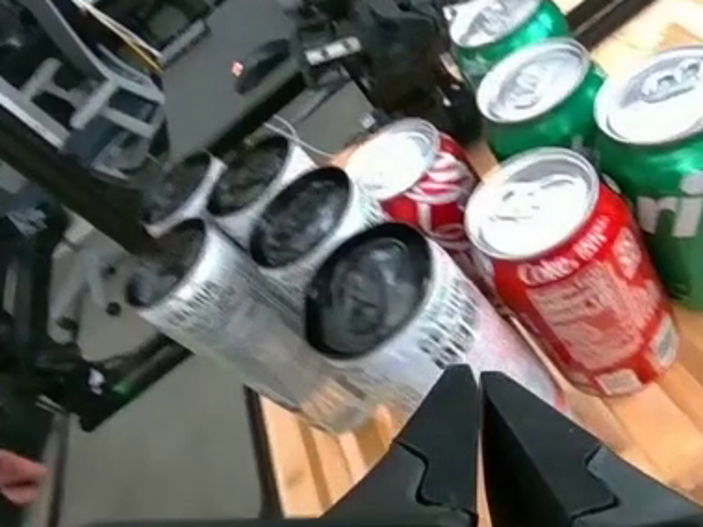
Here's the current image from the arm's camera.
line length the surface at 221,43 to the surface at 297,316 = 119 cm.
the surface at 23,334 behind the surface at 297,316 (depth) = 50 cm.
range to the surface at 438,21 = 48 cm.
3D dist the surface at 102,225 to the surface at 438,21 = 44 cm.
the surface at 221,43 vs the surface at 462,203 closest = The surface at 462,203.
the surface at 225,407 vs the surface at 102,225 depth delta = 141 cm.
